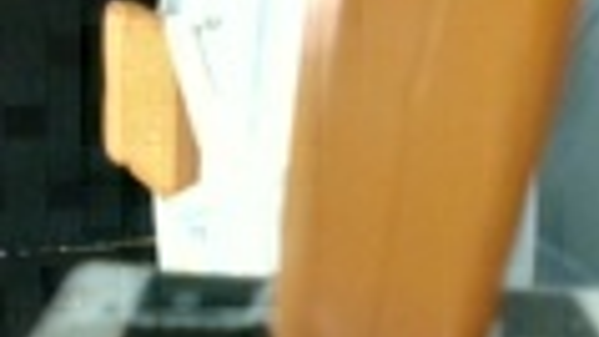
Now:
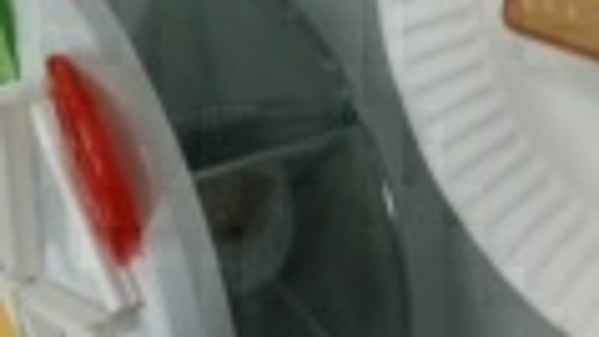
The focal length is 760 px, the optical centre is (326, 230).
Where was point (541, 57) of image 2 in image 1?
out of view
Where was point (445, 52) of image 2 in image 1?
out of view
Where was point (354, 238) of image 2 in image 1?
out of view
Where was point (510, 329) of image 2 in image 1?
out of view
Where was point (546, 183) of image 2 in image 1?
out of view
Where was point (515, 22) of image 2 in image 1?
out of view
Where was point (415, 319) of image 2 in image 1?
out of view
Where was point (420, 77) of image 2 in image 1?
out of view
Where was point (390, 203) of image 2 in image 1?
out of view
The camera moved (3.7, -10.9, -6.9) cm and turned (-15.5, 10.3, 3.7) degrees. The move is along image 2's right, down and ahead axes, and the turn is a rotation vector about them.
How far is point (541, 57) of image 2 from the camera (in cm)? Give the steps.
Same point in image 1: out of view, so can't triangulate
Depth ≈ 20.4 cm
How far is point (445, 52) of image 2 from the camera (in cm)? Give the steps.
Same point in image 1: out of view, so can't triangulate
Depth ≈ 21.8 cm
